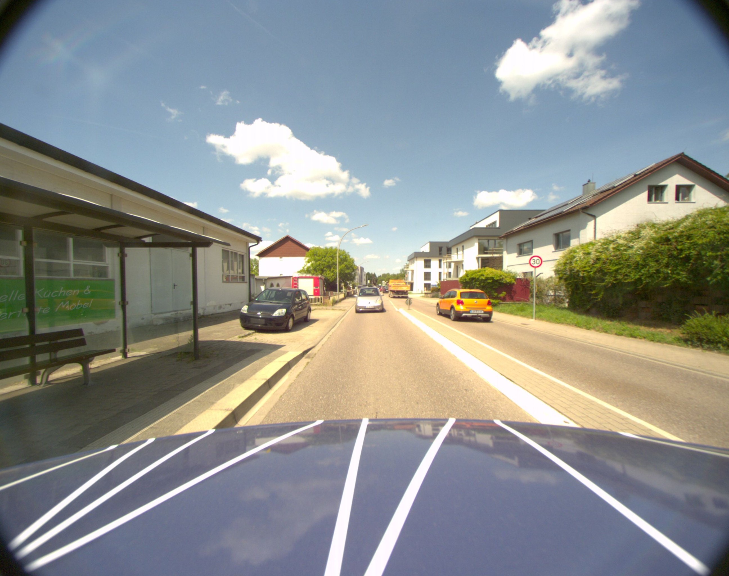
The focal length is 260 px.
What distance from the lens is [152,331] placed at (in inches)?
358

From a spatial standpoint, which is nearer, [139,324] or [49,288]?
[49,288]

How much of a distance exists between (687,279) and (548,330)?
153 inches

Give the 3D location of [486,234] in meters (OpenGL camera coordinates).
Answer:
(19.60, 9.09, -41.42)

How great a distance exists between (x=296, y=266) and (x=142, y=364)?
3690cm

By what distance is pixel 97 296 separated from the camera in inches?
302

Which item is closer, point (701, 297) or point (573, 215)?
point (701, 297)

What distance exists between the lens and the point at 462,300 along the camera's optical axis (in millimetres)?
10651

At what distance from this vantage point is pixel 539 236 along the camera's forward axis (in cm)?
2368

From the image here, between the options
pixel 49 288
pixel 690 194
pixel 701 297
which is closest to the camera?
pixel 49 288

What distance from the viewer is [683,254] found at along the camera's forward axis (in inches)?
258

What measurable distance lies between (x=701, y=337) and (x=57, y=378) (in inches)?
478

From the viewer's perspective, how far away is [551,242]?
22.1 metres

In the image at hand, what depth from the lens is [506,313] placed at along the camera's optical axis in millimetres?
14535

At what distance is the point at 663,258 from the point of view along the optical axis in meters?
6.96

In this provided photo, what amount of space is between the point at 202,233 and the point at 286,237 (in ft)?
95.8

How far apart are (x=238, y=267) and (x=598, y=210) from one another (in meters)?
25.0

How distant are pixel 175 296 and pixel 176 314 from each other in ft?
2.34

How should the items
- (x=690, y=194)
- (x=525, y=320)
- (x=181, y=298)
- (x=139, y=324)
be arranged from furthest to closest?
1. (x=690, y=194)
2. (x=525, y=320)
3. (x=181, y=298)
4. (x=139, y=324)

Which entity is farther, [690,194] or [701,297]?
[690,194]

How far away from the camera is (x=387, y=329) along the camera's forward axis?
996cm

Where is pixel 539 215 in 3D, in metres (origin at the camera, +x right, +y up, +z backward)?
(19.02, 8.19, -28.01)

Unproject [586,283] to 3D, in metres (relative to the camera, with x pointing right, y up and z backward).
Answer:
(8.42, 0.29, -9.76)
